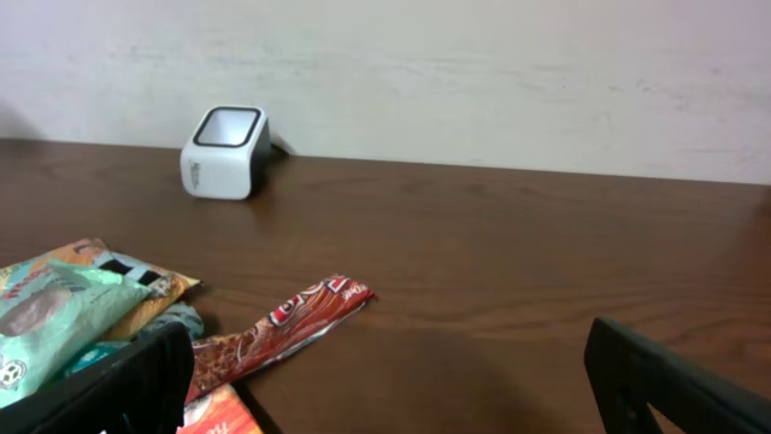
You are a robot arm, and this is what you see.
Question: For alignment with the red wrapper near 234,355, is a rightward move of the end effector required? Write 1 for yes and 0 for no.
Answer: 0

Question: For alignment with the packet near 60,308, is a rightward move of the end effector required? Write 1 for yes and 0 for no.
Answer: 0

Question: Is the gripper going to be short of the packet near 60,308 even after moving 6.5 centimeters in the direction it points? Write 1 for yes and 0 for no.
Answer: 1

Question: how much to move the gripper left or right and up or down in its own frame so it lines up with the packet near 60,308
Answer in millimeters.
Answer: 210 to the left, 88 down

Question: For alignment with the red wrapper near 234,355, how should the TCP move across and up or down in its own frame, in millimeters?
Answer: 96 to the left, 115 down

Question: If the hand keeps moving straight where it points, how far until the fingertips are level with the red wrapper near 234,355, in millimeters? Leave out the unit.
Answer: 118

